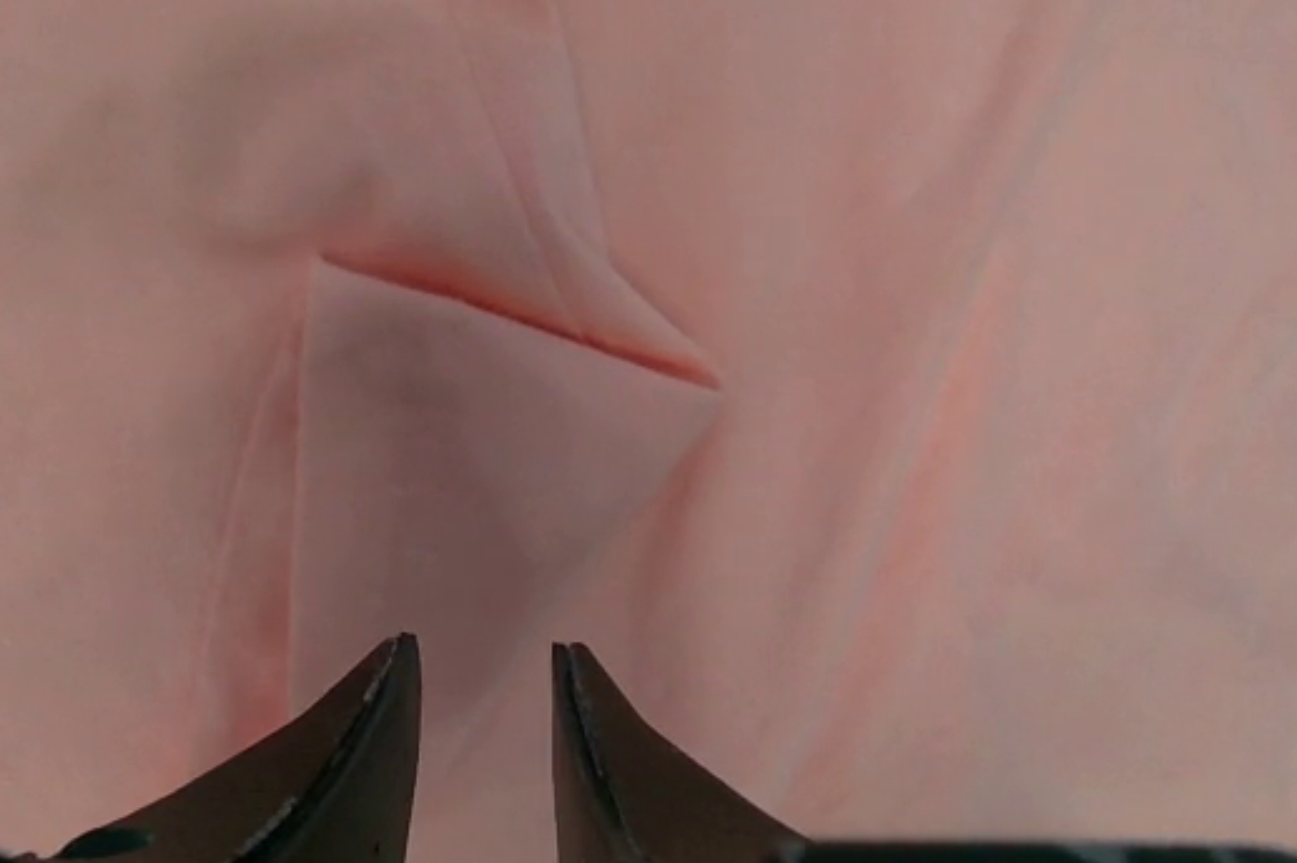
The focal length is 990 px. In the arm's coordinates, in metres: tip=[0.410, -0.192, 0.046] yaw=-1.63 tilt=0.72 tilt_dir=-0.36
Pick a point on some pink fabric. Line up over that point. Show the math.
Pink fabric: at (811, 324)
Where the gripper would land: (447, 609)
Error right in the picture ≈ 0.070 m
Error up in the picture ≈ 0.051 m
Picture right, in the arm's axes = (cos(yaw), sin(yaw)) = (cos(-1.63), sin(-1.63)) = (-0.059, -0.998)
Picture up, in the arm's axes = (-sin(yaw), cos(yaw)) = (0.998, -0.059)
Move = error right × picture right + error up × picture up = 0.070 × (-0.059, -0.998) + 0.051 × (0.998, -0.059) = (0.047, -0.073) m
Target = tip + move = (0.410, -0.192) + (0.047, -0.073) = (0.457, -0.265) m
Distance to move = √(0.047² + (-0.073)²) = 0.087 m
Lined up to begin with (within 0.02 m)? 0.087 ≥ 0.02, so no
